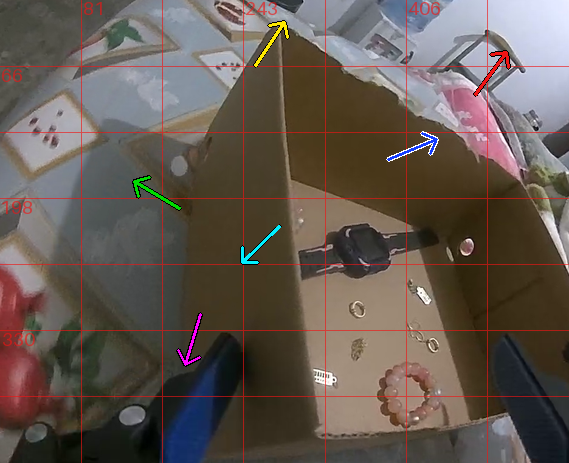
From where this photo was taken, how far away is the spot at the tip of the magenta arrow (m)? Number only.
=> 0.179
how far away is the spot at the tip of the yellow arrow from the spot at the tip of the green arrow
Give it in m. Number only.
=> 0.412
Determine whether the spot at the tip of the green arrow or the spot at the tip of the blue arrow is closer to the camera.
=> spot at the tip of the green arrow
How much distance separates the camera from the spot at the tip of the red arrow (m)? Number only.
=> 1.763
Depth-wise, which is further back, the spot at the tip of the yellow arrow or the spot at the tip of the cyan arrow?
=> spot at the tip of the yellow arrow
